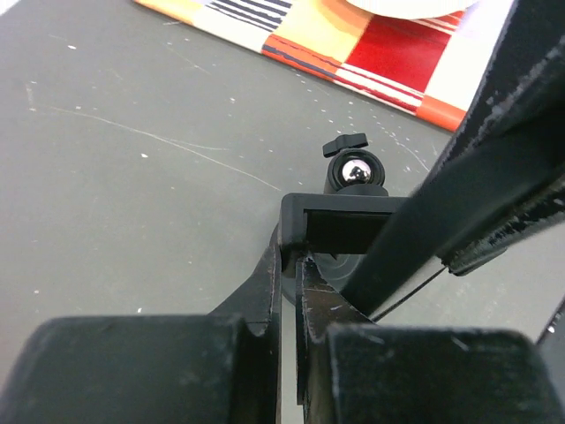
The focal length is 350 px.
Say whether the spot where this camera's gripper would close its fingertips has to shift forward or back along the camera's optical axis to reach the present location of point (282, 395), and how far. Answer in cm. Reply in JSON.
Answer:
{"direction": "forward", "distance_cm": 14.4}

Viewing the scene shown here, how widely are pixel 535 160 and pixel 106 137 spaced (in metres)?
0.41

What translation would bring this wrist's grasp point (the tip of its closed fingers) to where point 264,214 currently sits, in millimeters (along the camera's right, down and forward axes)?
(-23, -18, 193)

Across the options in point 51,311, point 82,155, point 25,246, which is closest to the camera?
point 51,311

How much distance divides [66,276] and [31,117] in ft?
0.65

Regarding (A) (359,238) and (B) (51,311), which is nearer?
(A) (359,238)

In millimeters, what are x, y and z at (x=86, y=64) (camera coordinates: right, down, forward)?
(-242, -178, 410)

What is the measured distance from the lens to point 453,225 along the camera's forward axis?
2.53 inches

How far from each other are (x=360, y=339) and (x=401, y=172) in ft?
1.10

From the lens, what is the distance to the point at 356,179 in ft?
0.52

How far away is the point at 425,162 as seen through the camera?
1.141ft

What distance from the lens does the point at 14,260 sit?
0.34 meters

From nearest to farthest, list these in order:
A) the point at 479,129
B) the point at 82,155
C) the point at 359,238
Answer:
1. the point at 479,129
2. the point at 359,238
3. the point at 82,155

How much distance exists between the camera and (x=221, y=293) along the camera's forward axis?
0.32m

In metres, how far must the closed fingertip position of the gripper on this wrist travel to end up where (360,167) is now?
0.05

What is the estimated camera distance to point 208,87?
1.279ft

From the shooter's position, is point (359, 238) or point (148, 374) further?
point (359, 238)

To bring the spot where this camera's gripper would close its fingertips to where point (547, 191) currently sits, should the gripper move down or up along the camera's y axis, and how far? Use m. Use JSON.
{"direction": "up", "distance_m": 0.023}

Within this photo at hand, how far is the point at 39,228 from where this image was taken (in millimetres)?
351

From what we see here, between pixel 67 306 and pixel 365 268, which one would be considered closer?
pixel 365 268

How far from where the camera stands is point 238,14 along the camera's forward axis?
0.41 m

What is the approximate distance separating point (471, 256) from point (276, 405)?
0.06 m

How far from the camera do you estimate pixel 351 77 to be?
36.6cm

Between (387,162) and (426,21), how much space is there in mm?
185

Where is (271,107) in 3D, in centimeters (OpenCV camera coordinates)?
(-1.7, -11.5, 37.7)

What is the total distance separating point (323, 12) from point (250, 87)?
0.13m

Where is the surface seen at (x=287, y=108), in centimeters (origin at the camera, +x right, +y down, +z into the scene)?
(0.0, -11.4, 37.6)
